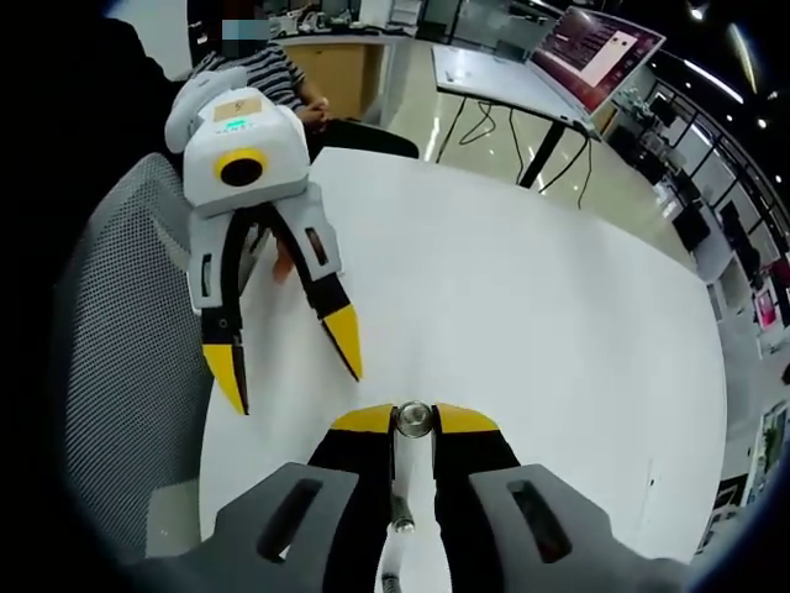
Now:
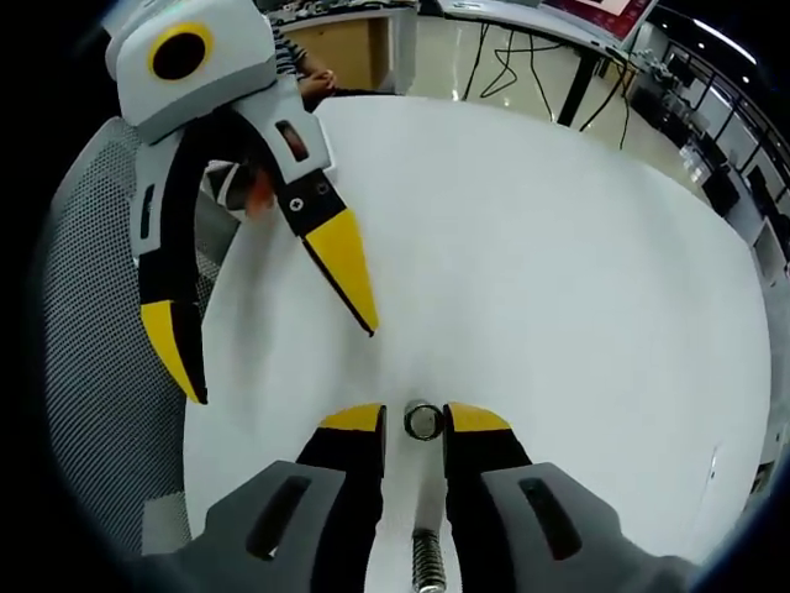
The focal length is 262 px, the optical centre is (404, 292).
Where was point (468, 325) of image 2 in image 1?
[427, 356]
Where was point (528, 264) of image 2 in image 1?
[475, 315]
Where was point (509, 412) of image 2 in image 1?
hidden
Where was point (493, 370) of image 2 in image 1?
[443, 387]
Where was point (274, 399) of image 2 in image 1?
[287, 400]
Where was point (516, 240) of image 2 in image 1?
[468, 296]
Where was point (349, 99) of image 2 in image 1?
[347, 151]
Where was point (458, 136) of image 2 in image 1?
[436, 202]
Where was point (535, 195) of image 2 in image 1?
[489, 259]
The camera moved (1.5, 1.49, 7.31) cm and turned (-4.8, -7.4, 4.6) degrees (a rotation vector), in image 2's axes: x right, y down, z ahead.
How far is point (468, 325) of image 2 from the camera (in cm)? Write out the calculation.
Match in image 1: (427, 356)
Lens distortion: small
Without the rotation = (427, 356) rotated by (4.8, 7.4, -4.6) degrees = (465, 331)
Shift in y = 331 - 325 = 6 px, too small to triangulate
Estimated depth ≈ 16.0 cm
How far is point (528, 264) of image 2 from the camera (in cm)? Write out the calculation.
Match in image 1: (475, 315)
Lens distortion: too large to triangulate
Estimated depth ≈ 17.6 cm
